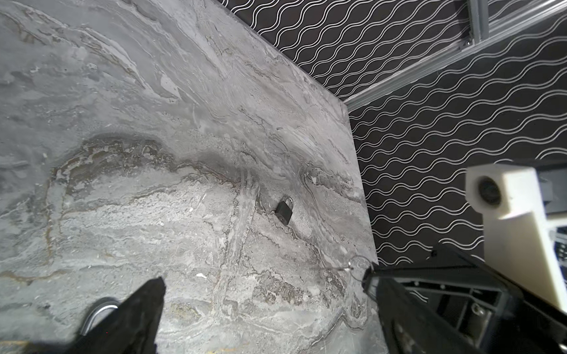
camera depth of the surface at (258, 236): 0.368 m
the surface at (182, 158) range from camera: 0.296 m
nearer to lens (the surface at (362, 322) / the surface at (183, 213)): The surface at (183, 213)
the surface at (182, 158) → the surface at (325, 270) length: 0.360 m
